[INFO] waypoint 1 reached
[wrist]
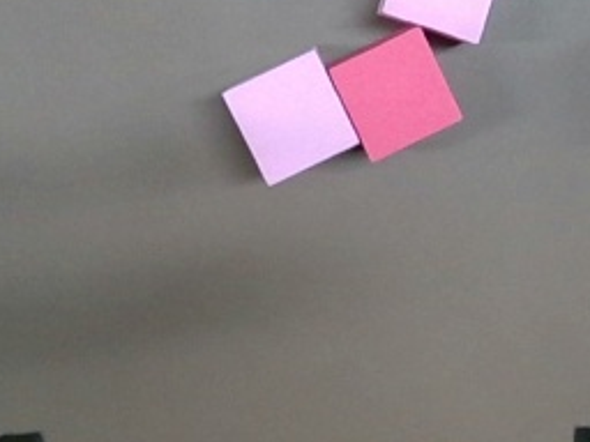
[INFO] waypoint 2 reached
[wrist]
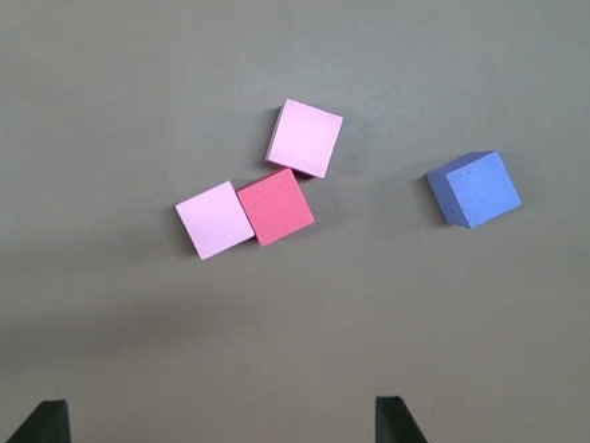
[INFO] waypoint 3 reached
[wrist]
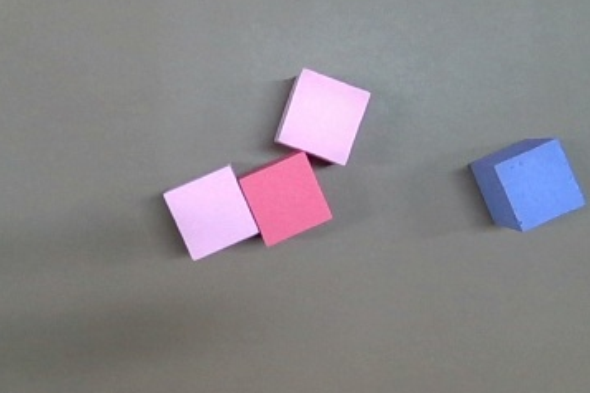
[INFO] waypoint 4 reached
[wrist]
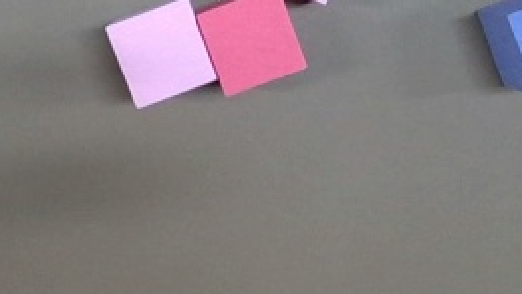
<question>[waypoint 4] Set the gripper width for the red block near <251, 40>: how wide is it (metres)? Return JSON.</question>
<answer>{"answer_m": 0.06}</answer>
